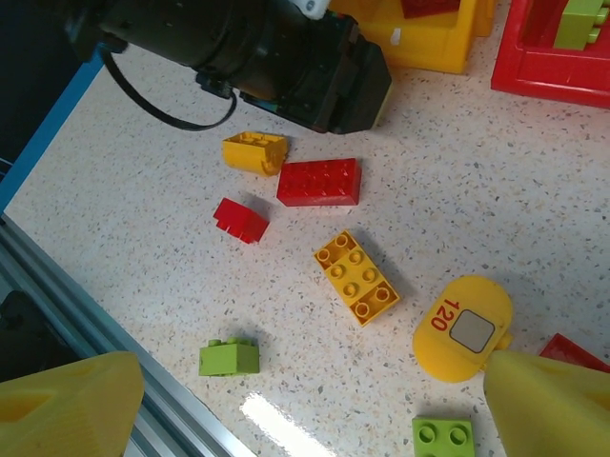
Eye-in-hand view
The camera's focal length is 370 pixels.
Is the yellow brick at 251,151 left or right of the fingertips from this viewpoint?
left
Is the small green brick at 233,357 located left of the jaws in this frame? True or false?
True.
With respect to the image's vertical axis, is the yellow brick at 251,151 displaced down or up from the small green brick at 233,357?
up
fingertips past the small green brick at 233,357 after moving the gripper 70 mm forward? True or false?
False.
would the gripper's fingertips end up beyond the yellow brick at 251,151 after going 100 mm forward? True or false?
False.
